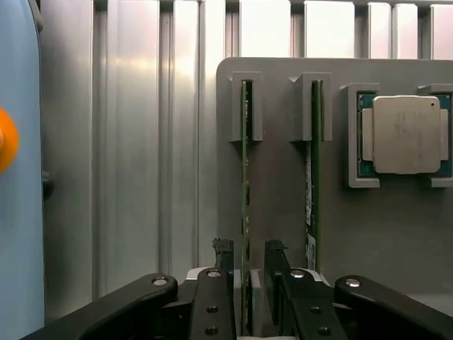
<question>If x runs from the photo's left edge rightward, is the square processor's x minus the ram's x positive?
a. yes b. no</question>
<answer>a</answer>
<question>If this camera image were flipped horizontally once, which side of the ram would the square processor be on: left or right?
a. right b. left</question>
<answer>b</answer>
